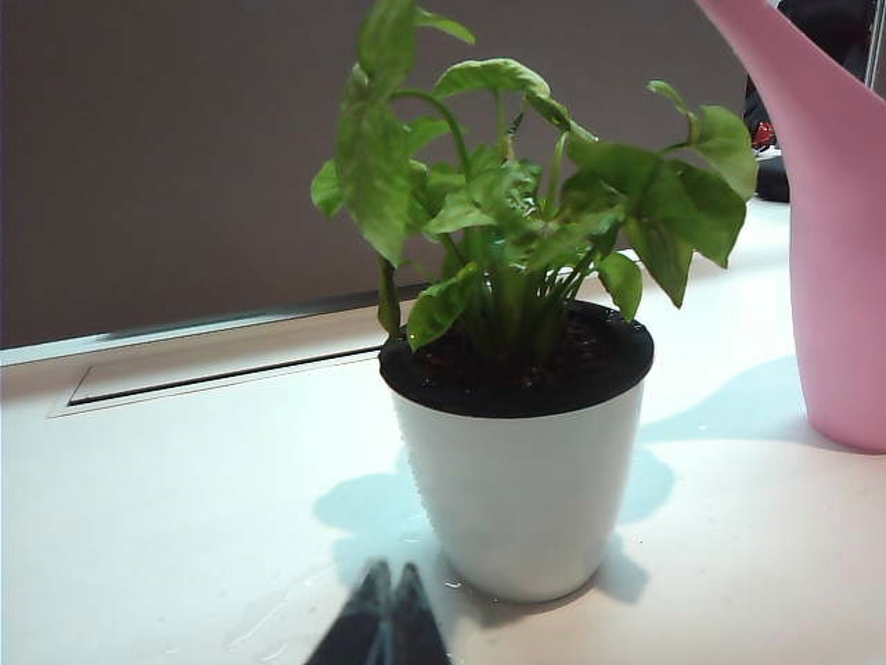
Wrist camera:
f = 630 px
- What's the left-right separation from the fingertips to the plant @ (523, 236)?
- Right 3.4 centimetres.
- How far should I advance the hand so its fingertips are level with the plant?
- 15.9 centimetres.
